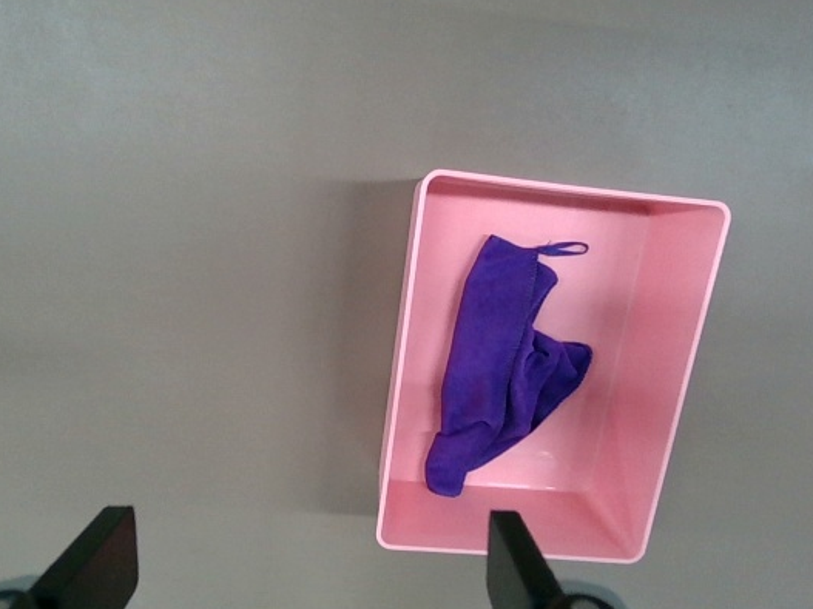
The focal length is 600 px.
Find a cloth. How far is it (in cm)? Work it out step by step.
Location: (494, 373)
Opposite edges: (449, 356), (579, 385)
Size in pixels = √((579 − 449)² + (385 − 356)²) = 133 px
True size ≈ 12.5 cm
Distance from the camera = focal length × true size / size in pixels = 600 × 12.5 / 133 = 56.4 cm
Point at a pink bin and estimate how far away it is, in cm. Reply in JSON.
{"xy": [662, 398], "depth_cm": 50.8}
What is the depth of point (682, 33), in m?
0.52
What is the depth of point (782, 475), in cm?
62.4
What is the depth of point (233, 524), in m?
0.61
